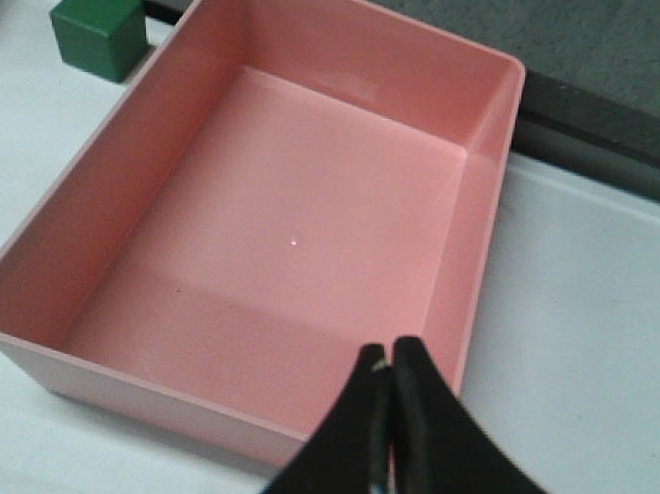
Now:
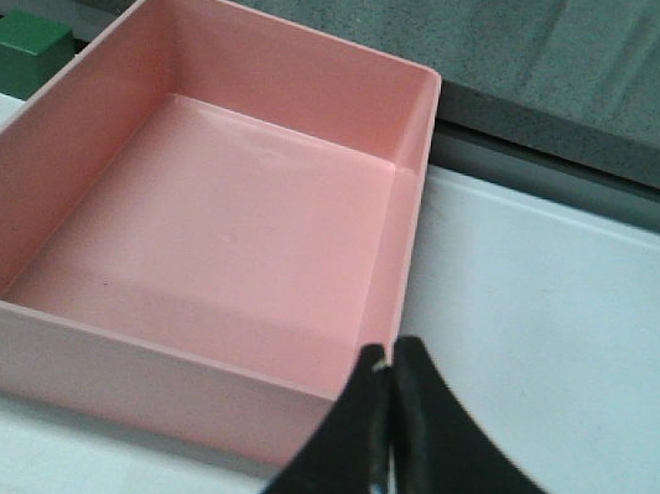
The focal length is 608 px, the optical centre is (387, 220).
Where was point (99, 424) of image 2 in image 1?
[175, 436]
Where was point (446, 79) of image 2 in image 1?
[531, 70]
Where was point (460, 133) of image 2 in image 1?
[541, 120]
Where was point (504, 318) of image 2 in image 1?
[570, 332]
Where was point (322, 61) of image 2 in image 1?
[399, 45]
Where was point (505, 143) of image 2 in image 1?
[590, 133]
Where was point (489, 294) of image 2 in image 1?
[557, 303]
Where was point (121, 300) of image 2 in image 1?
[194, 306]
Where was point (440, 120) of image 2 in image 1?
[522, 110]
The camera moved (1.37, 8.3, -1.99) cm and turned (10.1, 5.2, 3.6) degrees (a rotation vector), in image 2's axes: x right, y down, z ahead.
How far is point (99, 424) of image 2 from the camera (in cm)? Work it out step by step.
Same point in image 1: (175, 436)
Lens distortion: small
Without the rotation = (175, 436) rotated by (-10.1, -5.2, -3.6) degrees = (108, 595)
Parallax in y = 595 - 424 = 171 px
Pixels from centre = 595 - 220 = 375 px
Depth = (focal length * move down - pixels from centre * move ahead) / parallax = (608 * 8.3 - 375 * (-1.99)) / 171 = (5046.4 - (-746.25)) / 171 = 5792.65 / 171 = 33.9 cm
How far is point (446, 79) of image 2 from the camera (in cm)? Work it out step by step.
Same point in image 1: (531, 70)
Lens distortion: small
Without the rotation = (531, 70) rotated by (-10.1, -5.2, -3.6) degrees = (465, 175)
Parallax in y = 175 - 79 = 96 px
Pixels from centre = 175 - 220 = -45 px
Depth = (focal length * move down - pixels from centre * move ahead) / parallax = (608 * 8.3 - (-45) * (-1.99)) / 96 = (5046.4 - 89.55) / 96 = 4956.85 / 96 = 51.6 cm
